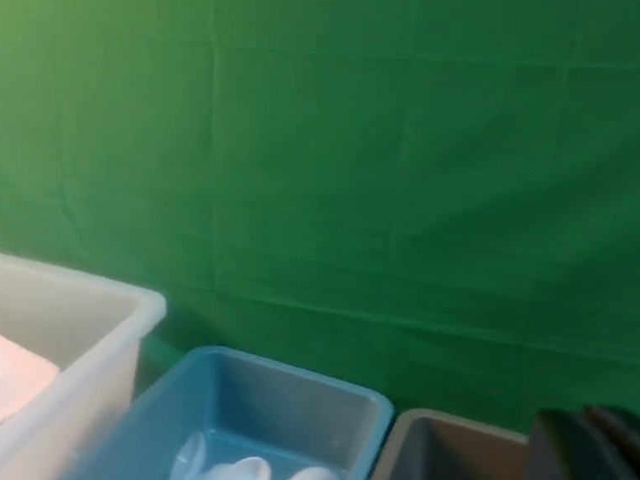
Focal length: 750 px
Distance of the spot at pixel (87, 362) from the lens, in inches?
The spot at pixel (87, 362) sits about 27.2 in away.
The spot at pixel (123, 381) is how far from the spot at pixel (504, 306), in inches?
Straight line: 15.1 in.
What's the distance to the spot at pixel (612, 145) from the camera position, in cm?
Approximately 62.4 cm.
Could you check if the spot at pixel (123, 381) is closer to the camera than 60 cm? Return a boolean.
False
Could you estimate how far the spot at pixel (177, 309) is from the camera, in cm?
It's about 83.6 cm away.
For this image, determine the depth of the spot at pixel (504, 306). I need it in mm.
Looks like 698 mm.
